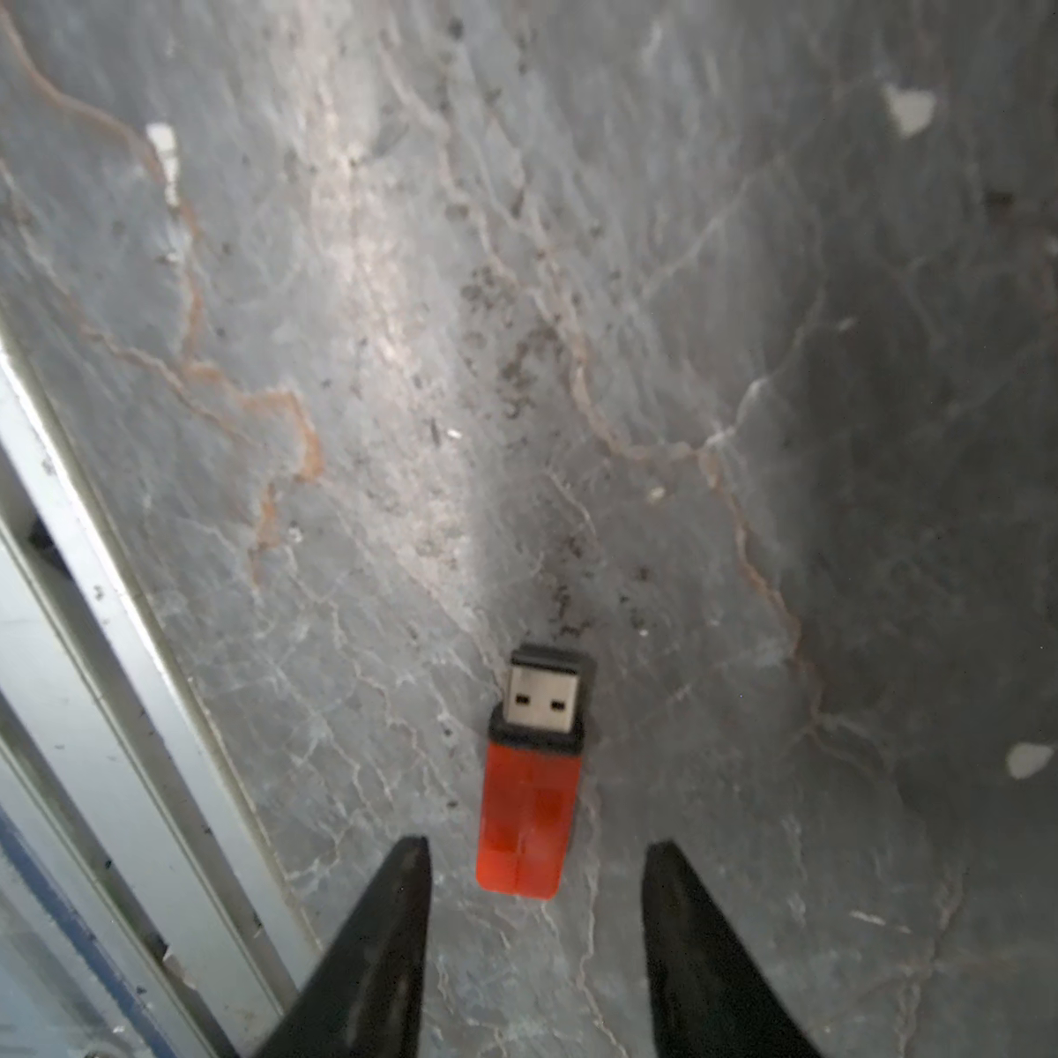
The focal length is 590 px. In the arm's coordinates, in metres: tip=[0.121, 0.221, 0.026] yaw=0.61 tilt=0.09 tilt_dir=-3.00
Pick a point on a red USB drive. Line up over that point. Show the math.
Red USB drive: at (533, 796)
Going straight down, the gripper lands at: (558, 791)
Offset right in the image ≈ -0.005 m
Offset up in the image ≈ -0.002 m
Image right, in the arm's axes = (cos(yaw), sin(yaw)) = (cos(0.61), sin(0.61)) = (0.820, 0.573)
Image up, in the arm's axes = (-sin(yaw), cos(yaw)) = (-0.573, 0.820)
Move = offset right × image right + offset up × image up = -0.005 × (0.820, 0.573) + (-0.002) × (-0.573, 0.820) = (-0.003, -0.005) m
New position = tip + move = (0.121, 0.221) + (-0.003, -0.005) = (0.118, 0.216) m
Distance to move = √((-0.003)² + (-0.005)²) = 0.006 m
Lined up before the move (within 0.02 m)? 0.006 < 0.02, so yes
